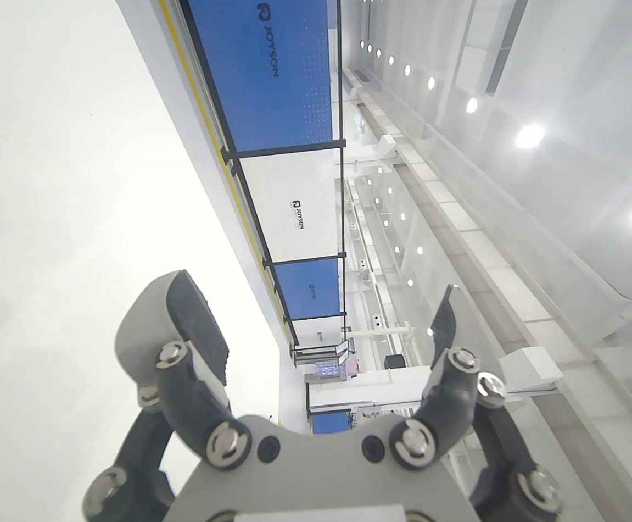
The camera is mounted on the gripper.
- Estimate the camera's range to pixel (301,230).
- 2738 millimeters
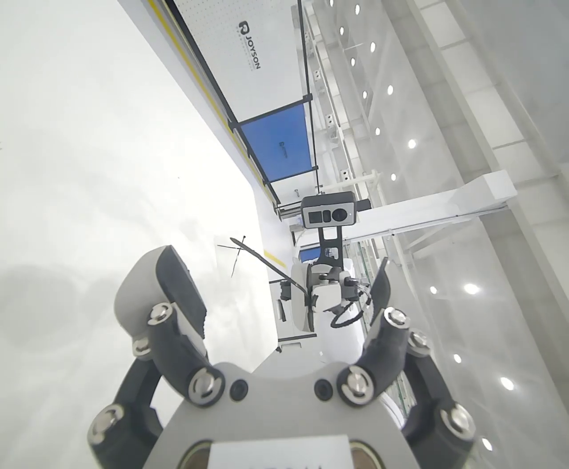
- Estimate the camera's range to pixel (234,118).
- 2356 millimeters
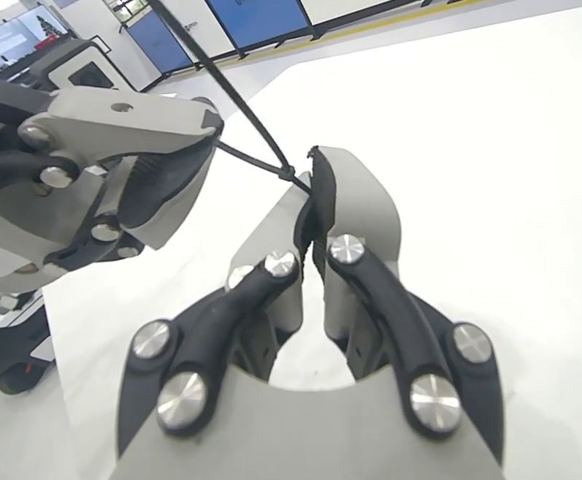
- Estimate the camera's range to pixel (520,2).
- 1380 millimeters
